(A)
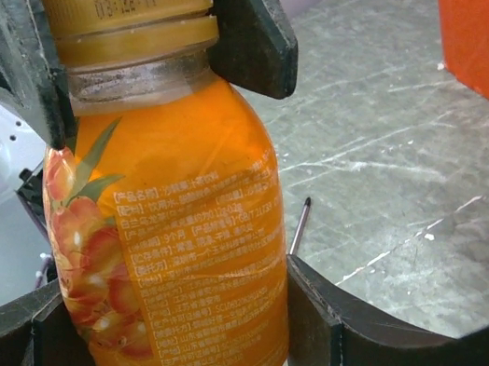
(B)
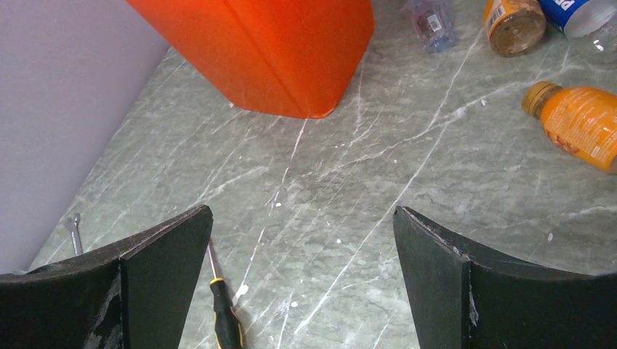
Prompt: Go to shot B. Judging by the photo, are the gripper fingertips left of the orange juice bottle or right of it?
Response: left

